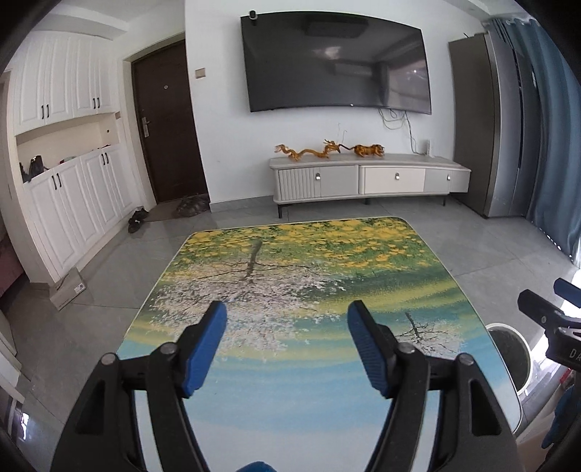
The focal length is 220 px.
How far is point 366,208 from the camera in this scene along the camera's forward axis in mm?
1703

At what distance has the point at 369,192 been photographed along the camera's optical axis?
1.591m

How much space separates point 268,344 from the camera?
283mm

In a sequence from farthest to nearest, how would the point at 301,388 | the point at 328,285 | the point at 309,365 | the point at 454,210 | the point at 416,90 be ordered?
the point at 454,210, the point at 416,90, the point at 328,285, the point at 309,365, the point at 301,388

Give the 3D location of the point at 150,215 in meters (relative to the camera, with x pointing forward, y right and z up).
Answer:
(2.153, -1.540, 0.325)

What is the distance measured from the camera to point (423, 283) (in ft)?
1.103

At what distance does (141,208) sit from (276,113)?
1.885m

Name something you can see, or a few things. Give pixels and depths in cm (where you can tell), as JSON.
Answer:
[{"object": "cardboard box", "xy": [69, 291]}, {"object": "large TV", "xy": [338, 65], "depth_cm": 126.5}, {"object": "TV cabinet", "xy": [367, 178], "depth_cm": 152.8}, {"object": "table", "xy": [291, 399], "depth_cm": 21.0}]

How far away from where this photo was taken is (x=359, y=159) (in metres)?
1.489

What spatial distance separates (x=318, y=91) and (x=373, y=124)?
21.24 inches

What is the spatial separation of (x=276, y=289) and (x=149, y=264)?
136.3 cm

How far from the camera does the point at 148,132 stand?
2.020 meters

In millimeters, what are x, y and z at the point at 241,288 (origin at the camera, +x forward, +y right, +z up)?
(388, -83, -78)

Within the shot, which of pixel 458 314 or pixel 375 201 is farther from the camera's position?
pixel 375 201

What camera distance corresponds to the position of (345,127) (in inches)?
62.23

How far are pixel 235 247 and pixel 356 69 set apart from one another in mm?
1707

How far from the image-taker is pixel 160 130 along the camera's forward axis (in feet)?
6.625

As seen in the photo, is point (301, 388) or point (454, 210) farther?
point (454, 210)
